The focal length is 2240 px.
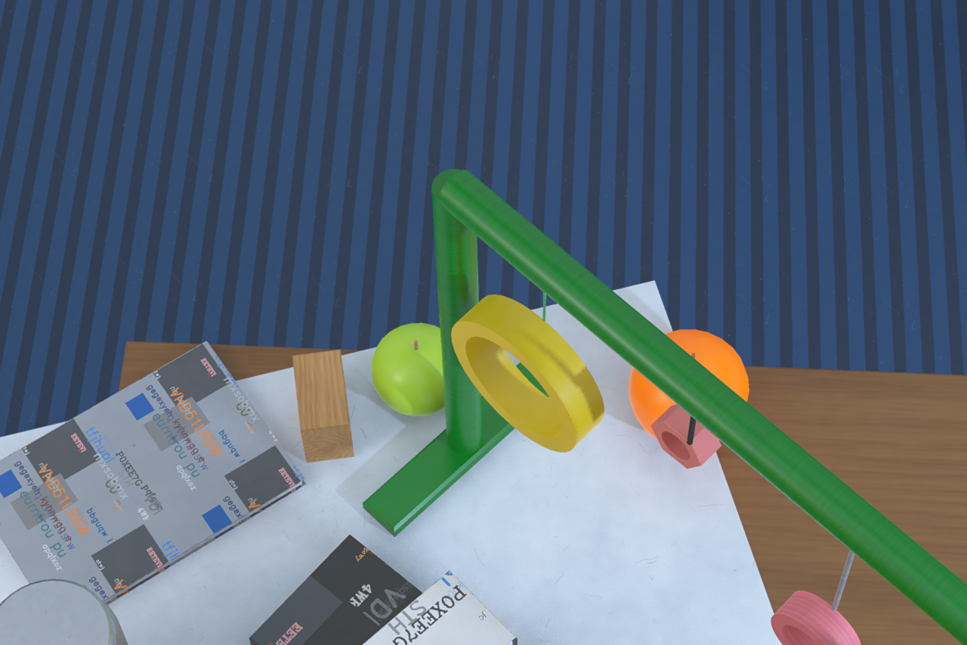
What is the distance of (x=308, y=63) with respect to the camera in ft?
8.565

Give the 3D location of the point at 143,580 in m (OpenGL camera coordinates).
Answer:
(-0.221, -0.168, -1.454)

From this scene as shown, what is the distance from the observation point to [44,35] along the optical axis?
103.74 inches

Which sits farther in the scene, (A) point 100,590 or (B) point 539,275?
(A) point 100,590

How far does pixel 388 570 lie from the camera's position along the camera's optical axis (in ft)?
4.674

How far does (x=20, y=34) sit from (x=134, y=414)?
4.070 ft

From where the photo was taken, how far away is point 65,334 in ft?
7.984

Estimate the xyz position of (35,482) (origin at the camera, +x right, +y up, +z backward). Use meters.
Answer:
(-0.296, -0.106, -1.480)

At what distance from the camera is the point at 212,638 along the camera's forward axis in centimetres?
143.4

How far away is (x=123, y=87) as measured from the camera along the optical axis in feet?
8.518

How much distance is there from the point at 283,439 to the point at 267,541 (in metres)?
0.075

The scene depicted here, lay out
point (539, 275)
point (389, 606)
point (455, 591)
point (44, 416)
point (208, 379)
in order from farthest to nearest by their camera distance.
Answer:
point (44, 416) > point (208, 379) > point (389, 606) > point (455, 591) > point (539, 275)

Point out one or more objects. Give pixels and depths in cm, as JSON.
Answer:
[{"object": "nut", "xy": [677, 438], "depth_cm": 124.0}, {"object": "block", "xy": [322, 405], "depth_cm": 145.9}]

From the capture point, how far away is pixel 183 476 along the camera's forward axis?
148.1 cm

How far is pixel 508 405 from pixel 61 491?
337mm

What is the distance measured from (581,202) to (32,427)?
65.2cm

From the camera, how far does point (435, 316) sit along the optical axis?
2439 millimetres

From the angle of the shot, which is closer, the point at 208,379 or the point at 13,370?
the point at 208,379
